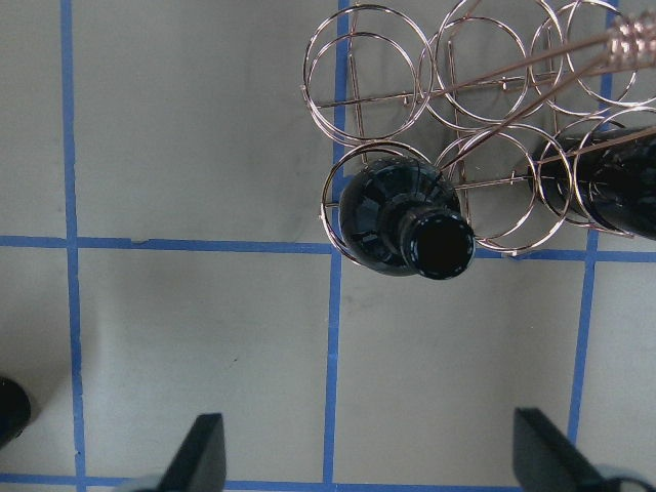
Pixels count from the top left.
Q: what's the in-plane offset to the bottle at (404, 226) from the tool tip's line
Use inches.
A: right 0.8 inches, up 2.5 inches
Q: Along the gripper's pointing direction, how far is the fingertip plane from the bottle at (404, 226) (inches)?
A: about 2.0 inches
